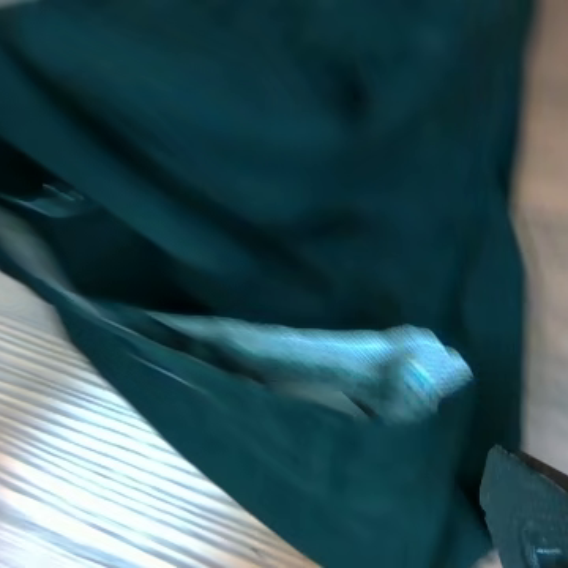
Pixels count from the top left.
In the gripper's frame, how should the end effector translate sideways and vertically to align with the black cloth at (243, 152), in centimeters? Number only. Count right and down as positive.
[-0.3, -2.4]
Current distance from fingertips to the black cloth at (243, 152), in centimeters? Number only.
18.9
